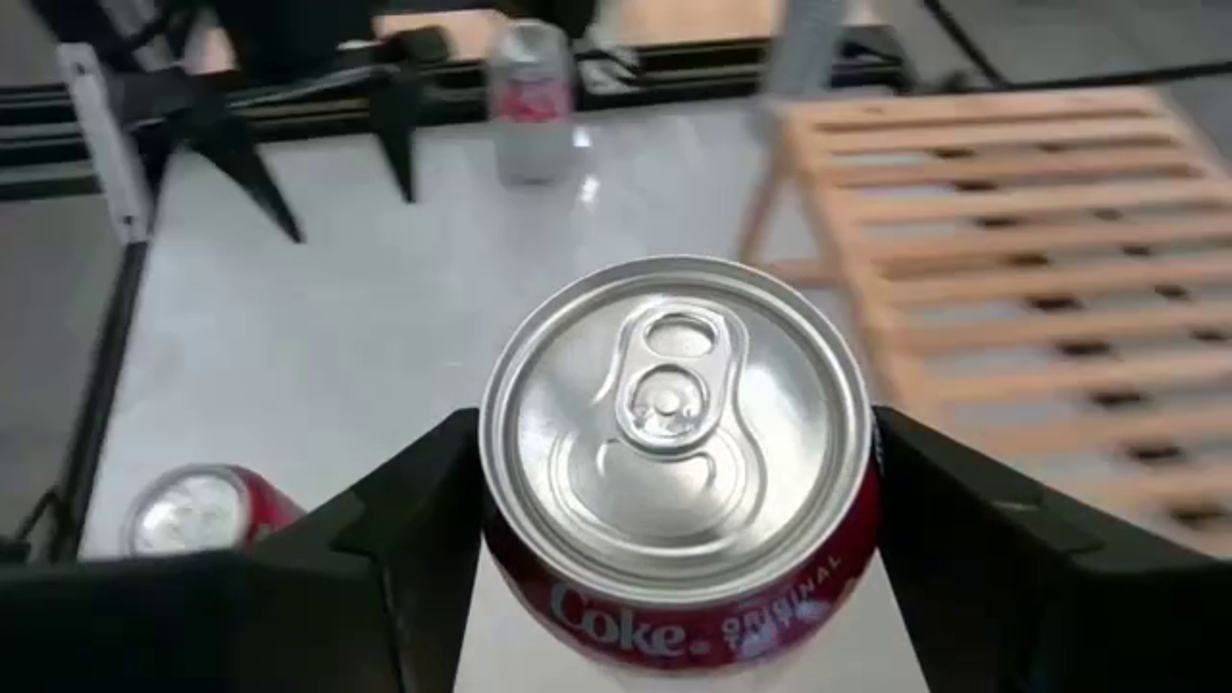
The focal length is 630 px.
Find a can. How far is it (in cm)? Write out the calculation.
Location: (678, 412)
Endpoints: (486, 476), (870, 451)
Size in the image = √((870 − 486)² + (476 − 451)²) = 385 px
Actual size ≈ 5.2 cm
Distance = focal length × actual size ÷ size in the image = 630 × 5.2 ÷ 385 = 8.5 cm
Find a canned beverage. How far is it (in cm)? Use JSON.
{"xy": [212, 507], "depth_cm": 29.6}
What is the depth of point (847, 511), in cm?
8.1
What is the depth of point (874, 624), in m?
0.40
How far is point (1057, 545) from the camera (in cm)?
6.5
